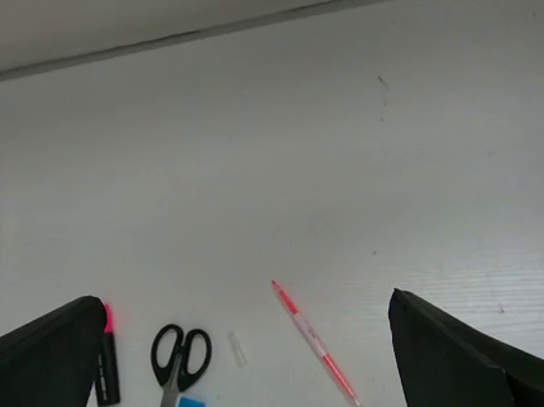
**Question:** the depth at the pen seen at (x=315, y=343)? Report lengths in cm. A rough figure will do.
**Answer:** From the viewpoint of this photo, the pen seen at (x=315, y=343) is 47 cm away.

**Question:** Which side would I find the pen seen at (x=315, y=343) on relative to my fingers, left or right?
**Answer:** With respect to the fingers, the pen seen at (x=315, y=343) is located on the right.

